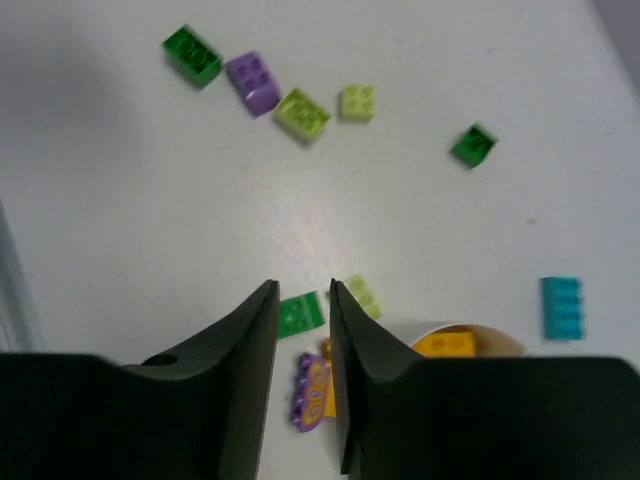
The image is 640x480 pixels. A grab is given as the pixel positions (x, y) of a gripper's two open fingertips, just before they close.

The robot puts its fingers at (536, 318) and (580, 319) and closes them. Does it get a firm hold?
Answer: Yes

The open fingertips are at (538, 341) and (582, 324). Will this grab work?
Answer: Yes

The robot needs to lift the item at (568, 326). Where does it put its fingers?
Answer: [[526, 304], [589, 319]]

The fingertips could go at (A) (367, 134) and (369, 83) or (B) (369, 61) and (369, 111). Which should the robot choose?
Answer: A

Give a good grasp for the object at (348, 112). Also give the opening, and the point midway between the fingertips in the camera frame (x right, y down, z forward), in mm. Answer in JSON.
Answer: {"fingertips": [[328, 104], [379, 109]], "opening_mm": 55, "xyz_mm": [36, -145, 408]}

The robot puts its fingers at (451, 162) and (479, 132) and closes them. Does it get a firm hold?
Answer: Yes

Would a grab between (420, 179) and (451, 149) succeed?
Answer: No

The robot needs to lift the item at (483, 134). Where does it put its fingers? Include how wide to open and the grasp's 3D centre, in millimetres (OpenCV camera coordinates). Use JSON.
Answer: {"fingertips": [[450, 133], [487, 166]], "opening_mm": 55, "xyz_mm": [161, -104, 422]}

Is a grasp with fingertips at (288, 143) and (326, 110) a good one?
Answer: Yes

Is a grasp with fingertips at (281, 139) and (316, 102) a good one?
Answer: Yes

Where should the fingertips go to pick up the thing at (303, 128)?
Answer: [[280, 141], [322, 102]]

